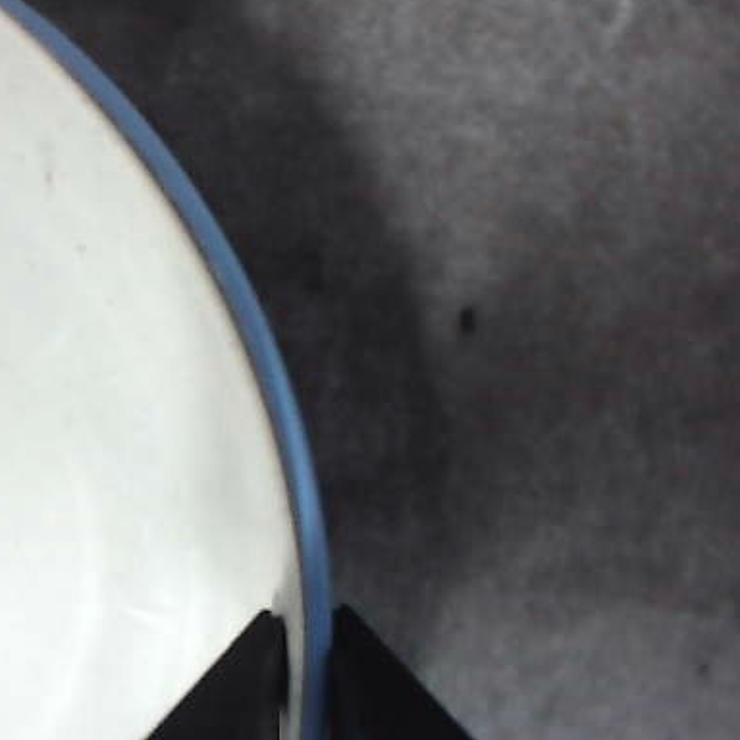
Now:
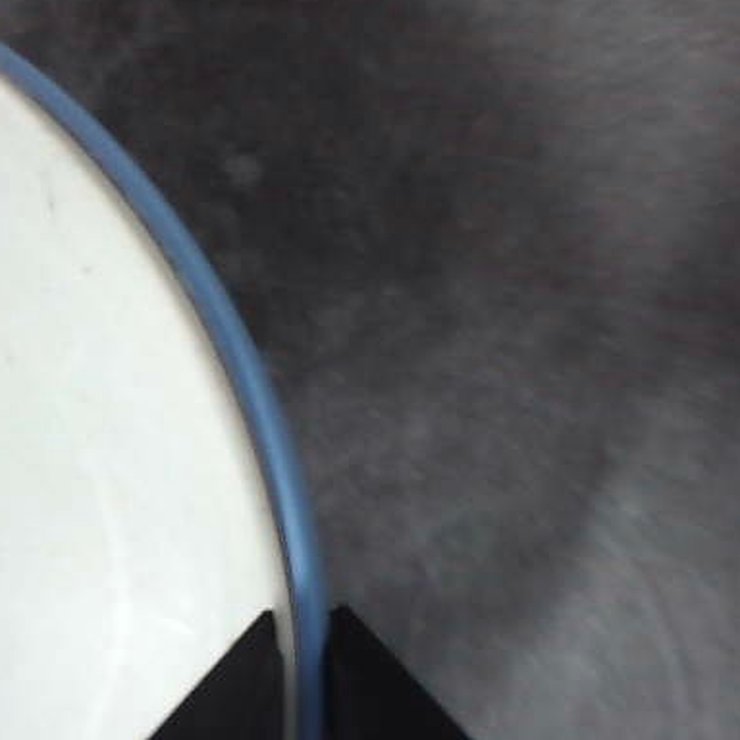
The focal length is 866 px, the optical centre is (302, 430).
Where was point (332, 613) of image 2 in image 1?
on the gripper
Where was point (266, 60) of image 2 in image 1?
out of view
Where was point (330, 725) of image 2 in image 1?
on the gripper
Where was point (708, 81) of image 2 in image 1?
out of view
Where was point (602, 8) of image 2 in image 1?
out of view
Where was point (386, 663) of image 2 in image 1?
on the gripper
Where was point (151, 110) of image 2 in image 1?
out of view
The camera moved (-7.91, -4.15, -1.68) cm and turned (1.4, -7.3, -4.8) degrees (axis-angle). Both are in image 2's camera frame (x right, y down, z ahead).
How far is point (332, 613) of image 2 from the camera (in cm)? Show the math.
In image 1: it moves with the camera, so can't triangulate
Estimated depth ≈ 11.9 cm
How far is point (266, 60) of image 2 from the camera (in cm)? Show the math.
In image 1: out of view, so can't triangulate
Estimated depth ≈ 18.5 cm
